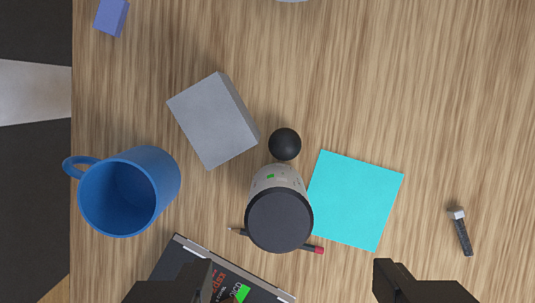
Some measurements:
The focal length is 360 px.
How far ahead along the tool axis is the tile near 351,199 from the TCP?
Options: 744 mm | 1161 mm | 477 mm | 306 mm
306 mm

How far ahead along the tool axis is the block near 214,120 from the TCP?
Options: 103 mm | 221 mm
221 mm

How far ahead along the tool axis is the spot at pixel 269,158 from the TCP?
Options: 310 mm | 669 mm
310 mm

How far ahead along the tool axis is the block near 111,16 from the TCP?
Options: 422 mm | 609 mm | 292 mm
292 mm

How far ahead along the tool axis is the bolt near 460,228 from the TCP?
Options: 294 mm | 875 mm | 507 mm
294 mm

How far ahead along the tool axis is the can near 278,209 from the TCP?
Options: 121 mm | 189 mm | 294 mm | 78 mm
189 mm

